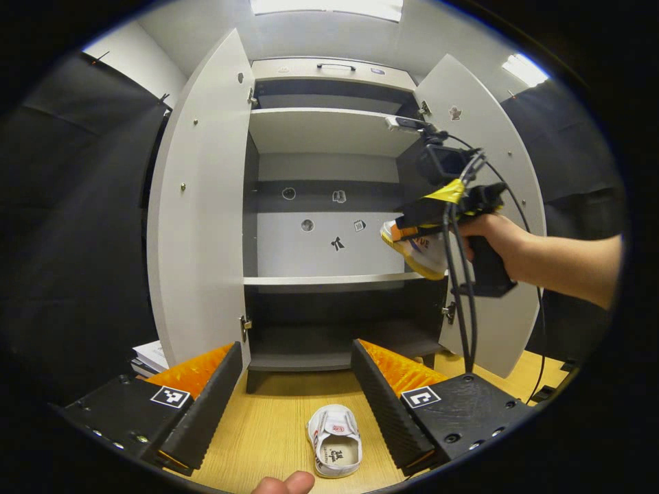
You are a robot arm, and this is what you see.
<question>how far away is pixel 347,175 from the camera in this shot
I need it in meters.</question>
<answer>Approximately 0.693 meters.</answer>
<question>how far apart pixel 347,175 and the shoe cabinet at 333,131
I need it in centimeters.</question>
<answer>That's roughly 18.5 centimeters.</answer>
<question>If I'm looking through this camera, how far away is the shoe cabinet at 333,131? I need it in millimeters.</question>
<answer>549 millimeters.</answer>
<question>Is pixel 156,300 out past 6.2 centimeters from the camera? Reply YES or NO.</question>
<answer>YES</answer>
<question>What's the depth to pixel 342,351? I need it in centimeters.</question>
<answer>45.0 centimeters.</answer>
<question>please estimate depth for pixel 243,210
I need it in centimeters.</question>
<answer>43.7 centimeters.</answer>
